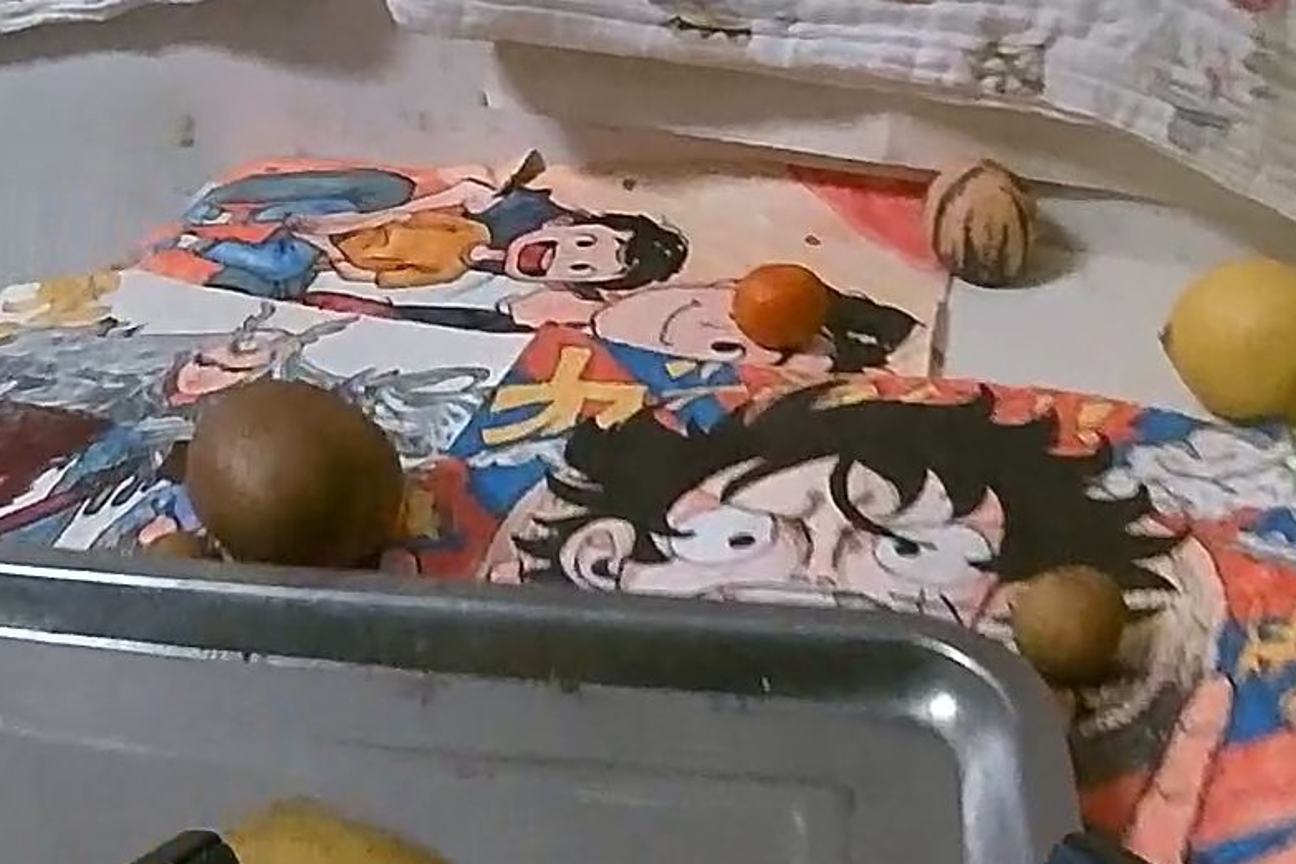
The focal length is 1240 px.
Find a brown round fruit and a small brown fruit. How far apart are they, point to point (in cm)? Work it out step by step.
Brown round fruit: at (288, 472), depth ≈ 31.7 cm
Small brown fruit: at (1070, 621), depth ≈ 28.1 cm
Gap across the image ≈ 19.7 cm
Depth gap = 31.7 - 28.1 = 3.6 cm
Total distance = √(gap across the image² + depth gap²) = √(19.7² + 3.6²) = 20.0 cm
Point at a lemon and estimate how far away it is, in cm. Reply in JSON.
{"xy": [1257, 340], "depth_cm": 36.6}
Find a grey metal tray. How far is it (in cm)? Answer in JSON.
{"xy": [462, 729], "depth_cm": 27.4}
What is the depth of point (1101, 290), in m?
0.482
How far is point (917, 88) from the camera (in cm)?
47.9
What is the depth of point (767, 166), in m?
0.546
